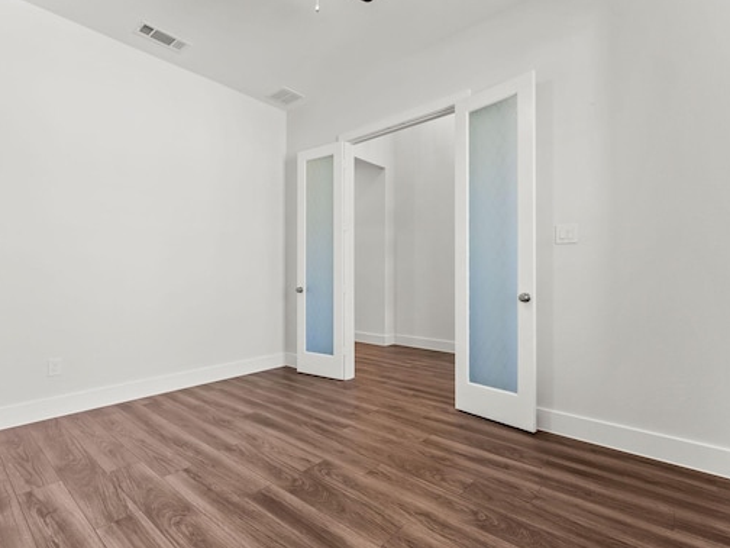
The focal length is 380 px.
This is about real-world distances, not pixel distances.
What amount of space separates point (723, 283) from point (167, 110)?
427cm

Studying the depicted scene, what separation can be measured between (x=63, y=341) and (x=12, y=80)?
6.30 feet

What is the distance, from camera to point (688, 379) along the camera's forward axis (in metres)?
2.22

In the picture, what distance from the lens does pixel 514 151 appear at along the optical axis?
9.00 ft

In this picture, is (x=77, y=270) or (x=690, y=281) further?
(x=77, y=270)

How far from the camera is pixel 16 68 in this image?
8.61 ft

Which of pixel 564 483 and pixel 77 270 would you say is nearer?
pixel 564 483

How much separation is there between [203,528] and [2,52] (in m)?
3.38

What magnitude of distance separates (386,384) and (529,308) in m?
1.65

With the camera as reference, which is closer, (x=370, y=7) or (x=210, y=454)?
(x=210, y=454)

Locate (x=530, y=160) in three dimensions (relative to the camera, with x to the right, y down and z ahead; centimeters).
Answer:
(109, -75, 262)

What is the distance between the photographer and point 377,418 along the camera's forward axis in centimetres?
280

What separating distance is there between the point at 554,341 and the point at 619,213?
2.96ft

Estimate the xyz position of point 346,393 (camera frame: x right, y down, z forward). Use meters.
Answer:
(-0.17, 1.07, 3.41)

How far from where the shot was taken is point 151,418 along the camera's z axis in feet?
9.02

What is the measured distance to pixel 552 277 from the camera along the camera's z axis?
2.70 m

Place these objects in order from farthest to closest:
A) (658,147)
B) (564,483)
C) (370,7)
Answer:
(370,7)
(658,147)
(564,483)

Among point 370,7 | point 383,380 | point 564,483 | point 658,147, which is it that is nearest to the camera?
point 564,483

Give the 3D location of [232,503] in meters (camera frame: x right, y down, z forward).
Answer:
(-0.61, 1.05, 1.71)

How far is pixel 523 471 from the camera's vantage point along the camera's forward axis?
2067 millimetres

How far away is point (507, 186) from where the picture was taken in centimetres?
279

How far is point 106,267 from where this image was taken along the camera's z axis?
306 cm

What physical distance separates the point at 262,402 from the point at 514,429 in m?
1.93
